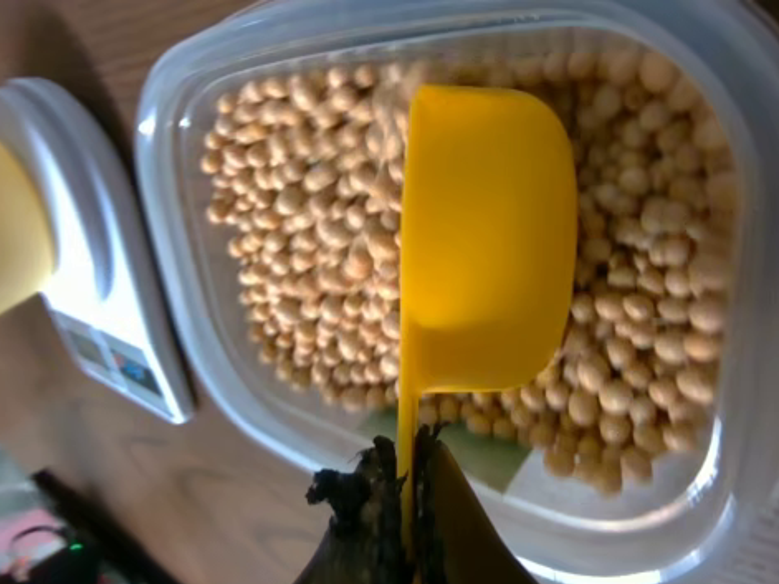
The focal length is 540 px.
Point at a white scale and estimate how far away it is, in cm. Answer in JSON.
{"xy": [103, 296], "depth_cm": 32.4}
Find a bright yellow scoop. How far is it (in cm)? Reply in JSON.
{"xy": [488, 191], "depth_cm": 9.7}
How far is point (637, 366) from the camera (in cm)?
11.3
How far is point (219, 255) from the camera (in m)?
0.17
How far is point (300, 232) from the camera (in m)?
0.15
